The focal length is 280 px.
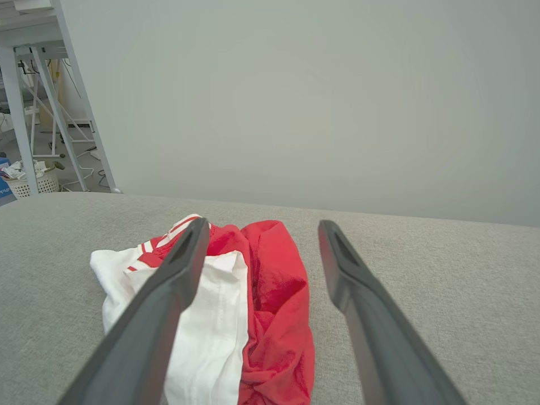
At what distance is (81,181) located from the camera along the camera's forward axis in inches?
55.10

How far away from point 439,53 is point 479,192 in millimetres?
280

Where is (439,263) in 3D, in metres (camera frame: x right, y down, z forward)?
(0.193, 0.070, 0.326)

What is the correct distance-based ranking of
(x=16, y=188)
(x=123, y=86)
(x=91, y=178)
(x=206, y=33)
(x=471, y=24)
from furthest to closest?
(x=91, y=178) → (x=16, y=188) → (x=123, y=86) → (x=206, y=33) → (x=471, y=24)

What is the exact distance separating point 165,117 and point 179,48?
16.8 centimetres

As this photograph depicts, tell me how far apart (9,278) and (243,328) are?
317mm

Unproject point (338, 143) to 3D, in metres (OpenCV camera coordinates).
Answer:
(0.144, -0.126, 0.596)

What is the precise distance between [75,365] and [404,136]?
1.984 ft

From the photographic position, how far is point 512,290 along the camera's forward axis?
11.32 inches

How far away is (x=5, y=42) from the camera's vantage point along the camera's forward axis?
878 mm

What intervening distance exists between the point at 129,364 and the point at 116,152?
2.840ft

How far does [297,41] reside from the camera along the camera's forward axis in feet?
1.739

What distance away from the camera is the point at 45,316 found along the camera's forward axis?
10.25 inches

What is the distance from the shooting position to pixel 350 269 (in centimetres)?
8.3

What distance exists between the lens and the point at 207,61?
59.4 centimetres

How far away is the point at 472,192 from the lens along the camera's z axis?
1.862 ft

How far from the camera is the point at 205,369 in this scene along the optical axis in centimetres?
18.0

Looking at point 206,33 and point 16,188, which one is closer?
point 206,33

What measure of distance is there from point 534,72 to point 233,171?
0.595 metres

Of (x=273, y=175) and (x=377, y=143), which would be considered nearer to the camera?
(x=377, y=143)

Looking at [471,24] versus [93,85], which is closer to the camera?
[471,24]

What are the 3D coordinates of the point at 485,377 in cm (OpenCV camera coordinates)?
(16.0, 13.1, 20.9)

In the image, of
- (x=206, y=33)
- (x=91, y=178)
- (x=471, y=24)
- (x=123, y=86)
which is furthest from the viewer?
(x=91, y=178)
